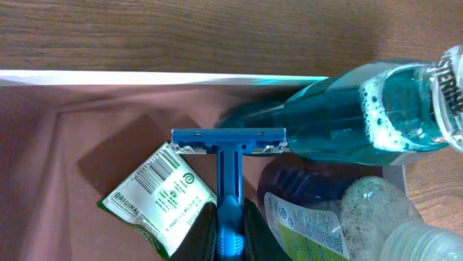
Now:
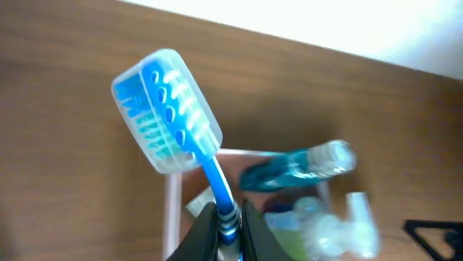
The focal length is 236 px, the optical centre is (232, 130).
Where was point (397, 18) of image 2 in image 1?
out of view
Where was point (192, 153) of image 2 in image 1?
moved
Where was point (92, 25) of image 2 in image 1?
out of view
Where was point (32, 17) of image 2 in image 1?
out of view
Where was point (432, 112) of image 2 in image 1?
out of view
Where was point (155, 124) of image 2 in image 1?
moved
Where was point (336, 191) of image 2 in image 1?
hidden
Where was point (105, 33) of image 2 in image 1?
out of view
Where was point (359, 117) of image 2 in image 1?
[414, 11]
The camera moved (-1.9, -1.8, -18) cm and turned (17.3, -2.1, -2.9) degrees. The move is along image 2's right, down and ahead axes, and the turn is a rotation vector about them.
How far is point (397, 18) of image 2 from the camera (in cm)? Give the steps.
Match in image 1: out of view, so can't triangulate
Depth by eye ≈ 47.0 cm
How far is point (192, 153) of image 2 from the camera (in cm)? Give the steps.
Match in image 1: it moved, so can't triangulate
Depth by eye ≈ 7.3 cm
